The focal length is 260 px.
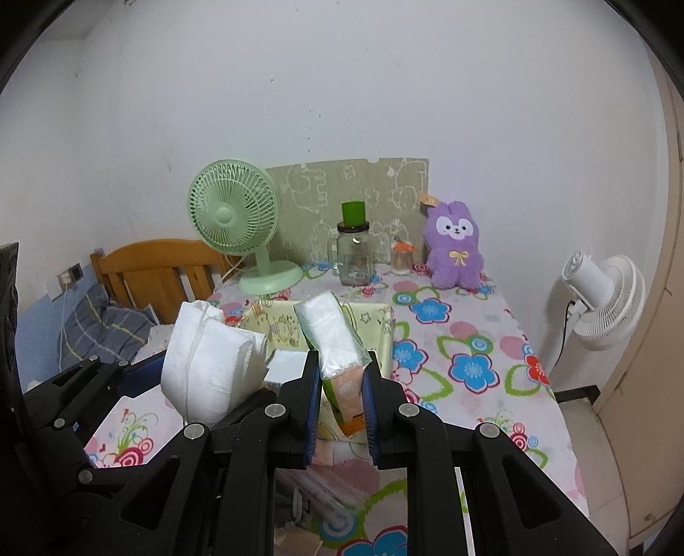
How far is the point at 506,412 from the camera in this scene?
0.26 m

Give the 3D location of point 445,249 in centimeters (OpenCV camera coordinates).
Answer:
(23.2, -9.5, 54.0)

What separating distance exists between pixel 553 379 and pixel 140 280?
1840 millimetres

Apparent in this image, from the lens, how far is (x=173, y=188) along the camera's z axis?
69.6 cm

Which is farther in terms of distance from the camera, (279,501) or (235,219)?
(235,219)

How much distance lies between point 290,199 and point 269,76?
36.7 cm

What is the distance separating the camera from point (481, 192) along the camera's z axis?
57.1 cm

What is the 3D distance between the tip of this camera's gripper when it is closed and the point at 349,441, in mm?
184

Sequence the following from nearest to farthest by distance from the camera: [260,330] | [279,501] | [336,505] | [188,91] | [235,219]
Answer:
[279,501] < [336,505] < [260,330] < [235,219] < [188,91]

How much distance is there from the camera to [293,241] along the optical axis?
730mm

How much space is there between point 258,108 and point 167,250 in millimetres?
570

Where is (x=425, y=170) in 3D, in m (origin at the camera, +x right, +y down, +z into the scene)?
(0.211, -0.302, 0.579)

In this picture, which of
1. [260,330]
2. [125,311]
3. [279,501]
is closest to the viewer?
[279,501]

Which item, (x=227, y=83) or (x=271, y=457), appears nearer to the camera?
(x=271, y=457)

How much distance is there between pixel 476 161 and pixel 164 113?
0.95 metres

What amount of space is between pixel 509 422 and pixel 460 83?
0.71 m

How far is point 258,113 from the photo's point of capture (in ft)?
1.84

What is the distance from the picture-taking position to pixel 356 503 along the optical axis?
0.20 meters

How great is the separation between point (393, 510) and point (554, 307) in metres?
0.84

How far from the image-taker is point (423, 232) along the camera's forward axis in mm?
599

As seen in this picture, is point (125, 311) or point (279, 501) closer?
point (279, 501)

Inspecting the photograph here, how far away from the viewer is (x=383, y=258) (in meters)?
0.71

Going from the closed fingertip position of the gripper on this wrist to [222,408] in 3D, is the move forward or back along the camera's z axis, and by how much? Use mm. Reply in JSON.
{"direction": "back", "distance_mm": 34}

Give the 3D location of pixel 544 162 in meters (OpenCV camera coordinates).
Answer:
(0.552, -0.353, 0.482)

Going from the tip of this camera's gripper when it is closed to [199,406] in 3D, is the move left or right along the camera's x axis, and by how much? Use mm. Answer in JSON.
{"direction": "left", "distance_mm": 65}

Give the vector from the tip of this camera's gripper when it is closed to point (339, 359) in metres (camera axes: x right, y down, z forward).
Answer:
(-0.001, -0.009, -0.023)

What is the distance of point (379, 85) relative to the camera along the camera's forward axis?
0.49m
